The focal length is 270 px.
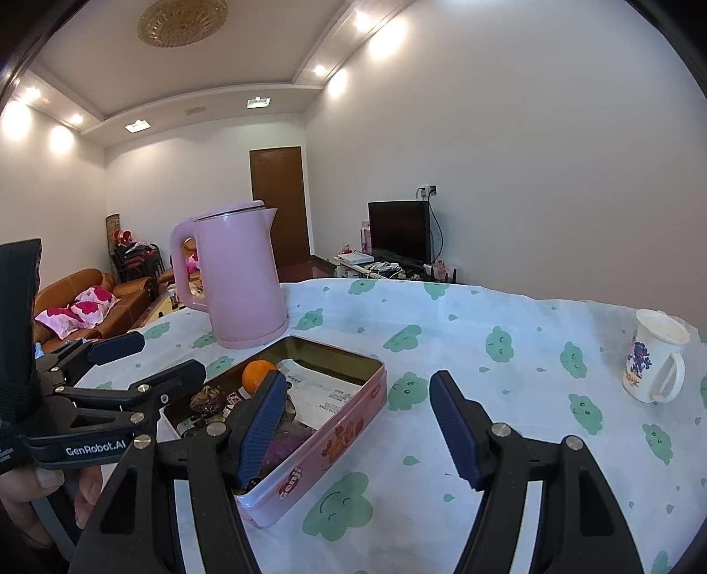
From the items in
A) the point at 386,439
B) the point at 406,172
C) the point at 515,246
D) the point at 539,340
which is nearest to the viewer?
the point at 386,439

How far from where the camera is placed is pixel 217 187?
3558 millimetres

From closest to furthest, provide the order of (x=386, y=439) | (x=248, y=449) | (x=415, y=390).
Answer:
1. (x=248, y=449)
2. (x=386, y=439)
3. (x=415, y=390)

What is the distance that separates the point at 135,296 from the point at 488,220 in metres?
3.348

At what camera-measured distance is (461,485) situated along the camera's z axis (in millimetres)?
170

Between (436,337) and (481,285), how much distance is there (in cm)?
133.9

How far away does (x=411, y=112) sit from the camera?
5.481 ft

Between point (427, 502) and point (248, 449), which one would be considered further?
point (427, 502)

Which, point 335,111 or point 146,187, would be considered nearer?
point 335,111

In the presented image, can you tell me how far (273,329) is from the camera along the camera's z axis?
43.8 cm

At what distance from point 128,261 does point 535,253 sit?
4428 millimetres

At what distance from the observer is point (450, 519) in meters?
0.143

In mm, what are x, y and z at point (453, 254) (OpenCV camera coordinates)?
(643, -336, 1715)

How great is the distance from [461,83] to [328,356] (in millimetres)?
1822

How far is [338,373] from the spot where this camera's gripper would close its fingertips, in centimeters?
19.9

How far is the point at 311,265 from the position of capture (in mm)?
4146

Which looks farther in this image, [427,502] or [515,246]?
[515,246]

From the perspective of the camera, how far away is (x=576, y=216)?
89.2cm

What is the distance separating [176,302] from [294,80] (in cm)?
316.1

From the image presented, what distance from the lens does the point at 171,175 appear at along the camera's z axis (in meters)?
3.144

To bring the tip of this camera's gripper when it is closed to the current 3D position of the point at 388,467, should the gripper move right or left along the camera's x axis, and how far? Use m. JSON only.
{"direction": "right", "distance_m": 0.025}

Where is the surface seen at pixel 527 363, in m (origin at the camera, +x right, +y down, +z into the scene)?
(0.232, 0.080, 0.312)

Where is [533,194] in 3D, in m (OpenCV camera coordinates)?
(0.889, -0.555, 1.080)

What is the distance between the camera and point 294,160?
3952 millimetres

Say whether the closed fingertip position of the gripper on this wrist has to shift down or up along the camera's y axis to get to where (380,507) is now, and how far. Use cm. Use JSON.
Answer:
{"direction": "down", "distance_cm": 11.6}

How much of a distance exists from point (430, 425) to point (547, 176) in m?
1.343

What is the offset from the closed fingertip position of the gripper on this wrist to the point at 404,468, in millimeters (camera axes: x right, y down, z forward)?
(39, 101, 68)
